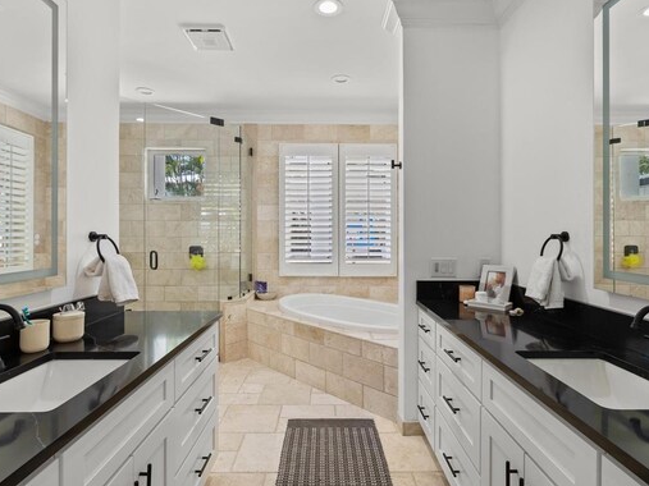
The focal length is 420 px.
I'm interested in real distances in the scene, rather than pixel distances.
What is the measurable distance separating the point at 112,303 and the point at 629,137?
92.2 inches

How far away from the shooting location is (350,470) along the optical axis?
7.59 feet

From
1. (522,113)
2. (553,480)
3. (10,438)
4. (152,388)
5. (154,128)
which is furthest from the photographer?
(154,128)

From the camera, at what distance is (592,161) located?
173cm

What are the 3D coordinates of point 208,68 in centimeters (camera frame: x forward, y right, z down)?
(359, -100, -150)

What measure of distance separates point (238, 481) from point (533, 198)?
2.17 m

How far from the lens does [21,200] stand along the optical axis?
5.09 feet

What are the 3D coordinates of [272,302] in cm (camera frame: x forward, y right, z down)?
(462, -57, 65)

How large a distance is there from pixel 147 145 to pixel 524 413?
406 centimetres

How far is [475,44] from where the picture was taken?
2623mm

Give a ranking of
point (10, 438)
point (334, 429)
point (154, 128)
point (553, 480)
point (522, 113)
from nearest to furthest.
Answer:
point (10, 438) < point (553, 480) < point (522, 113) < point (334, 429) < point (154, 128)

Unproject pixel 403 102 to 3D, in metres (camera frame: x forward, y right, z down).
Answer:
(2.62, 0.50, -0.88)

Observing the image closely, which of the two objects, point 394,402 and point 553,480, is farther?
point 394,402

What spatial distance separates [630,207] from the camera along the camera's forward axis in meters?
1.52

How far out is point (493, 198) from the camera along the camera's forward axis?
265 centimetres

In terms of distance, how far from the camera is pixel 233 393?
3.48 meters

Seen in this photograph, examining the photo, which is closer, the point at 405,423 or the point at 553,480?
the point at 553,480

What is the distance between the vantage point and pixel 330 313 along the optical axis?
472cm

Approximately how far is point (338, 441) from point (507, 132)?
217 centimetres

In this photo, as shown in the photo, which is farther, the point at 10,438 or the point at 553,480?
the point at 553,480

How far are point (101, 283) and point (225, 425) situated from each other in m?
1.53

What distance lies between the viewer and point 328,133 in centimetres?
485

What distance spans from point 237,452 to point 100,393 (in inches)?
65.9
